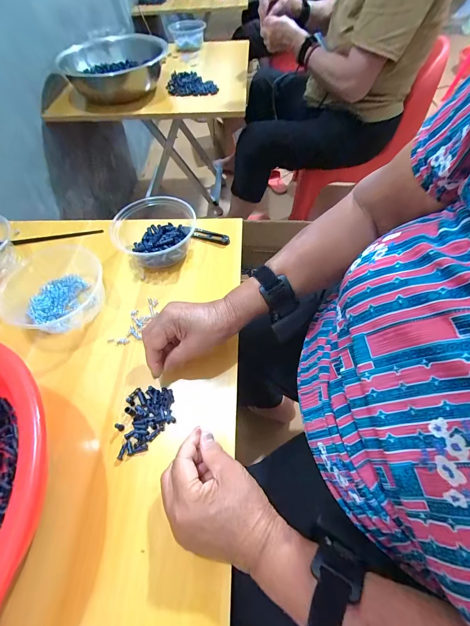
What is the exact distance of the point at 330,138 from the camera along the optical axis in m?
0.878

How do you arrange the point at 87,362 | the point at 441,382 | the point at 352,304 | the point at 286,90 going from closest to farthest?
the point at 441,382
the point at 352,304
the point at 87,362
the point at 286,90

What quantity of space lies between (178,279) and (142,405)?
0.688 feet

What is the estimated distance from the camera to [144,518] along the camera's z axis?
0.325 m

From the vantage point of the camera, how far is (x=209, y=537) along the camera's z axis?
24.5cm

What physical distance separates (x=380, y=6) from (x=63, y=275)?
906 mm

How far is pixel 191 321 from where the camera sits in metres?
0.329

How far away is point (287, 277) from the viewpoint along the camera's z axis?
1.164ft

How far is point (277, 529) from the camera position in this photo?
0.798 ft

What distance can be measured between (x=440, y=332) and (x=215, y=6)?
1862 millimetres

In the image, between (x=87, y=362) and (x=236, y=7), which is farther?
(x=236, y=7)

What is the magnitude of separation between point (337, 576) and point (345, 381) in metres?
0.144

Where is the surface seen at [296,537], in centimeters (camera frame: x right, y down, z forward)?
(5.2, 19.2, 24.2)

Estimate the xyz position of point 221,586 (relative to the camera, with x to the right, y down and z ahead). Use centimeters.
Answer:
(-1.2, 25.8, 26.6)

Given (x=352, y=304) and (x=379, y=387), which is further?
(x=352, y=304)

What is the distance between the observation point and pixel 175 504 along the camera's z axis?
0.252 metres

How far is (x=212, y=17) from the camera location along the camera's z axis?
1.275m

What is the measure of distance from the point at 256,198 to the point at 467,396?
3.196 ft

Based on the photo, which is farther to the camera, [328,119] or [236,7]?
[236,7]

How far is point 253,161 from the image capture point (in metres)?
0.914

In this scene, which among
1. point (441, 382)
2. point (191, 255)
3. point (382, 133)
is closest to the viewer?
point (441, 382)

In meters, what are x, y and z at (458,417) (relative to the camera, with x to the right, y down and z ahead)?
(0.133, 0.062, 0.168)

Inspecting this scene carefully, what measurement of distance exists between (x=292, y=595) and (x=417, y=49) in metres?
1.114
